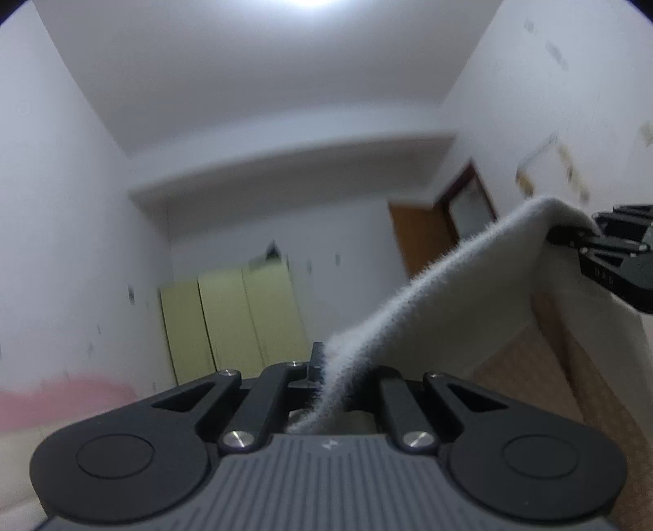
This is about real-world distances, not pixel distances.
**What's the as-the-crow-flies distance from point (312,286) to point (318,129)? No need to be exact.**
1.3 meters

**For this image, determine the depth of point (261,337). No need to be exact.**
2.3 meters

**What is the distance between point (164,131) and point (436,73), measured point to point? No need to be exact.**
2.1 meters

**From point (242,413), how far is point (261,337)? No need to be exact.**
2.3 meters

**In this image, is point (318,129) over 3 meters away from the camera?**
no

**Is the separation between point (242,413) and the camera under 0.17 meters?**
yes

